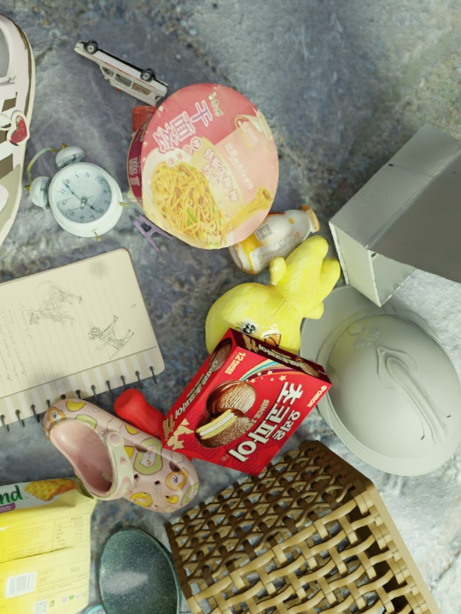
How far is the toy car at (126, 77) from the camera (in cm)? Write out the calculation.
Opposite edges: (73, 48), (166, 94)
Real size across the line of sight ~ 12.0 cm
Size in pixels = sqrt((166 - 73)**2 + (94 - 48)**2) = 104 px
Focal length ~ 780 px
Distance = focal length * real size / size in pixels = 780 * 12.0 / 104 = 90.0 cm
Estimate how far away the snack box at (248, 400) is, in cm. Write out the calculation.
Opposite edges: (278, 348), (198, 459)
Real size across the line of sight ~ 15.6 cm
Size in pixels = sqrt((278 - 198)**2 + (459 - 348)**2) = 137 px
Distance = focal length * real size / size in pixels = 780 * 15.6 / 137 = 88.8 cm
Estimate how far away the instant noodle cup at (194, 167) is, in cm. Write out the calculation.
Opposite edges: (204, 83), (204, 249)
Real size across the line of sight ~ 18.8 cm
Size in pixels = 249 - 83 = 166 px
Distance = focal length * real size / size in pixels = 780 * 18.8 / 166 = 88.3 cm
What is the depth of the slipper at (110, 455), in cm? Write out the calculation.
Opposite edges: (42, 421), (191, 500)
Real size across the line of sight ~ 19.1 cm
Size in pixels = sqrt((191 - 42)**2 + (500 - 421)**2) = 169 px
Distance = focal length * real size / size in pixels = 780 * 19.1 / 169 = 88.2 cm
